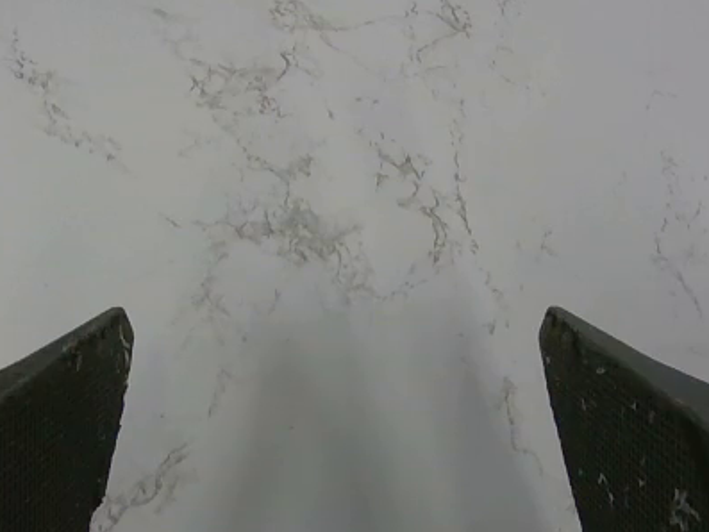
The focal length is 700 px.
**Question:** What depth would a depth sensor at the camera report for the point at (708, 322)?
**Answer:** Around 22.1 centimetres.

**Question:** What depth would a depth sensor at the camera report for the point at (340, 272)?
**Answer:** Around 22.8 centimetres.

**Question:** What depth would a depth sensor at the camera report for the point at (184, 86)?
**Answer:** Around 26.3 centimetres.

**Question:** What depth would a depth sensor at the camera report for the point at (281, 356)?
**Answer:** Around 21.4 centimetres.

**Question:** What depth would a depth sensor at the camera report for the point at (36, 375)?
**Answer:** Around 10.5 centimetres.

